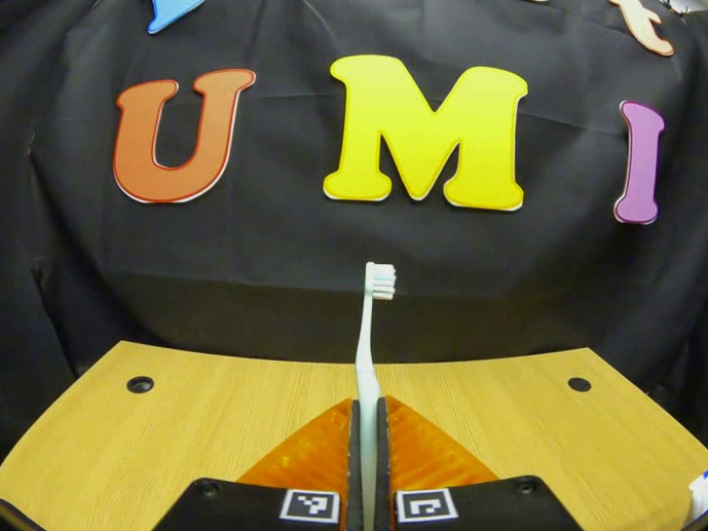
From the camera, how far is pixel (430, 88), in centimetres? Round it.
I'd say 46 centimetres.
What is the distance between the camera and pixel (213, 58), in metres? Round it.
0.45 metres.
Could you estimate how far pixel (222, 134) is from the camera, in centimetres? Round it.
Roughly 49 centimetres from the viewpoint.
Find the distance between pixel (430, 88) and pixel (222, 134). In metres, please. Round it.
They're about 0.36 metres apart.
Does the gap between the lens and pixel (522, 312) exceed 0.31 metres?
yes
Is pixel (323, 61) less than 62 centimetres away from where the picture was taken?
yes
